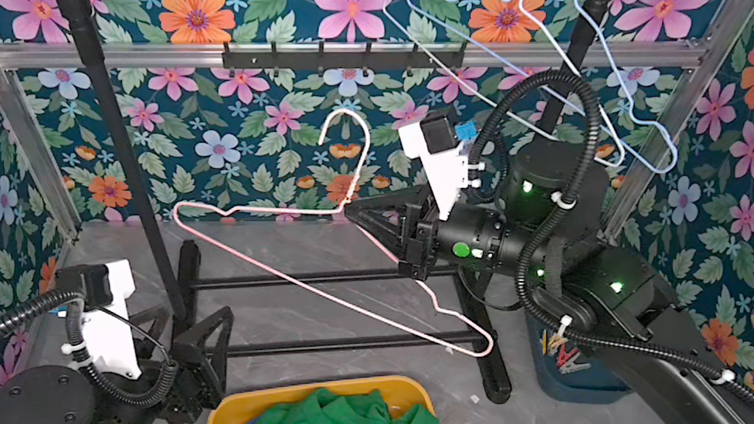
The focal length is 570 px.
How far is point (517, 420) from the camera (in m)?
0.947
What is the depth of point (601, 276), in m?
0.454
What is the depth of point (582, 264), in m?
0.476
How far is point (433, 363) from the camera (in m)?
1.019
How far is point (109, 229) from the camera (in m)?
1.267
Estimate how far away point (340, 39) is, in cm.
94.3
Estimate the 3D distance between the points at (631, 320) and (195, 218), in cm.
97.7
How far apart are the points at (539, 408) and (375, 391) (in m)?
0.291
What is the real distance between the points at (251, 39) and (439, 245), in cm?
59.8
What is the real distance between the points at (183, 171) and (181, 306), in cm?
31.2
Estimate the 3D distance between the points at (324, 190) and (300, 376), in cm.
41.6
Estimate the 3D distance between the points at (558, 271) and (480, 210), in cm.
9.2
